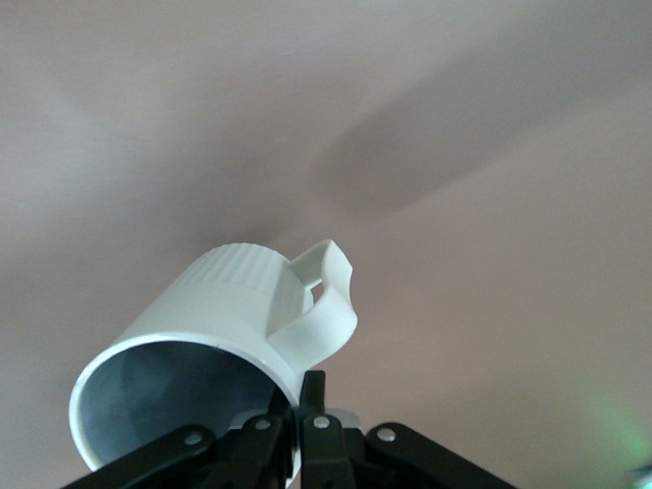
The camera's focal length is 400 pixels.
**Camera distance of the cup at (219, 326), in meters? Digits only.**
0.133

